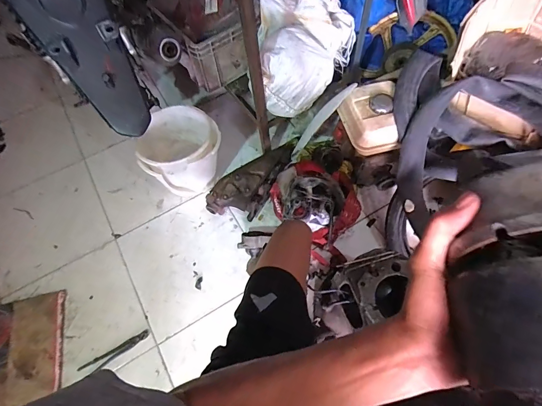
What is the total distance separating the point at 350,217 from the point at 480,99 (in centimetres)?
47.5

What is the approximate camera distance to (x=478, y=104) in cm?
84.7

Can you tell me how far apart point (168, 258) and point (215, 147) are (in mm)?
404

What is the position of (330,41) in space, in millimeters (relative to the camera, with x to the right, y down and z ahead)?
(177, -480, 932)

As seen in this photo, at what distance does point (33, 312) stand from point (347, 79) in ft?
4.25

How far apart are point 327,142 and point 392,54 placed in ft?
1.43

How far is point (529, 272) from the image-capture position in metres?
0.18

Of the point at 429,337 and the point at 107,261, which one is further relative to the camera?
the point at 107,261

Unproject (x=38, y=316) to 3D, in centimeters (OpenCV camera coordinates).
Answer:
(-71.7, 34.9, 96.2)

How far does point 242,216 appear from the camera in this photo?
111.0 centimetres

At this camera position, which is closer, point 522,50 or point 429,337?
point 429,337

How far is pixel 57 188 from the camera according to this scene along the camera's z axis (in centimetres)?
118.6

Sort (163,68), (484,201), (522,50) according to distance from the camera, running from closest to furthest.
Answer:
(484,201) < (522,50) < (163,68)

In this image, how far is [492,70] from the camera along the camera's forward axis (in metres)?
0.90

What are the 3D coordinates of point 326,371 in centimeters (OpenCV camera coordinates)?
(4.6, 14.0, 26.0)

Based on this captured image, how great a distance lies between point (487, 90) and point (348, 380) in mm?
890

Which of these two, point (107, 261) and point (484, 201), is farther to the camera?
point (107, 261)

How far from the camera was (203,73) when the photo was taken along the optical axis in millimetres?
1011

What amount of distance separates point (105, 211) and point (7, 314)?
41.4 centimetres

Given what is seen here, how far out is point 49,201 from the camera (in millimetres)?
1149

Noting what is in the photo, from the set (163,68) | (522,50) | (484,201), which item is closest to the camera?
(484,201)

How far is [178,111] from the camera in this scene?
1.04 metres

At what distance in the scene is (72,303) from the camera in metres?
1.01
